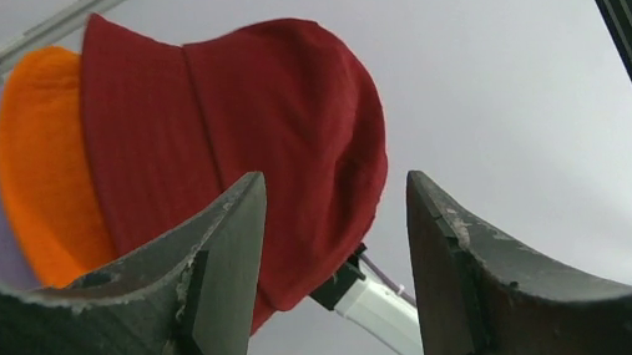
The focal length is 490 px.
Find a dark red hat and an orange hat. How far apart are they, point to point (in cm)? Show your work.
Dark red hat: pixel (273, 97), depth ≈ 25.5 cm
Orange hat: pixel (46, 186), depth ≈ 21.4 cm
Gap in the image plane ≈ 10.4 cm
Depth gap = 25.5 - 21.4 = 4.1 cm
Total distance = √(gap in the image plane² + depth gap²) = √(10.4² + 4.1²) = 11.2 cm
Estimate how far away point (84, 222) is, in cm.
21.3
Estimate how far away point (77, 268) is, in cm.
20.5
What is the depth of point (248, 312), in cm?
11.6
